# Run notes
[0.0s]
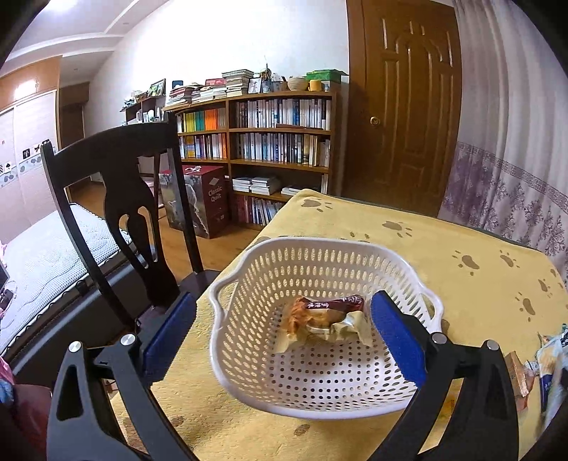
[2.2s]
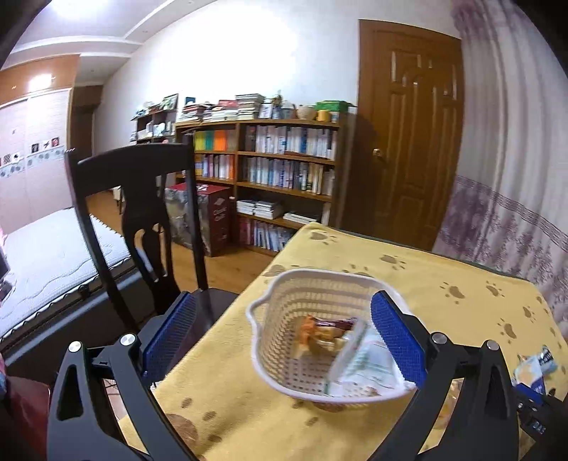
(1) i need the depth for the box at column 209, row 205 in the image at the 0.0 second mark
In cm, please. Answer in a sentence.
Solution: The box at column 209, row 205 in the image at the 0.0 second mark appears at a camera distance of 164cm.
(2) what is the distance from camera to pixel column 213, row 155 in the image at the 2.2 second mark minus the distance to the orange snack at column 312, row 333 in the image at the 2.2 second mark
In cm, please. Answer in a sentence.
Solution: Subtracting the depth of the orange snack at column 312, row 333 in the image at the 2.2 second mark from that of pixel column 213, row 155 in the image at the 2.2 second mark gives 166cm.
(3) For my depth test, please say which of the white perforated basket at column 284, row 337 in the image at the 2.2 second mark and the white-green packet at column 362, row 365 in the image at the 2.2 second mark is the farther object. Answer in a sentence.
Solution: As for the white perforated basket at column 284, row 337 in the image at the 2.2 second mark and the white-green packet at column 362, row 365 in the image at the 2.2 second mark, the farther away is the white perforated basket.
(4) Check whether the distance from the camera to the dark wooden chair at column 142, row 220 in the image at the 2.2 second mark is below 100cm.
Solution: yes
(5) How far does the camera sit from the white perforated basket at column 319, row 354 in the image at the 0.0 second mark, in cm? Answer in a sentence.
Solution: Relative to the camera, the white perforated basket at column 319, row 354 in the image at the 0.0 second mark sits at a depth of 18cm.
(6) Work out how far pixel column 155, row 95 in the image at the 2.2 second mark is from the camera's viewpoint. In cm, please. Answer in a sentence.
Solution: Looking through the camera, pixel column 155, row 95 in the image at the 2.2 second mark is about 214cm away.
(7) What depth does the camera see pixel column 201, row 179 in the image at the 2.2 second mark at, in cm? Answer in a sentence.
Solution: The image puts pixel column 201, row 179 in the image at the 2.2 second mark at a depth of 195cm.
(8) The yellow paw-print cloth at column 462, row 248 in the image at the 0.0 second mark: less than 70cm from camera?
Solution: yes
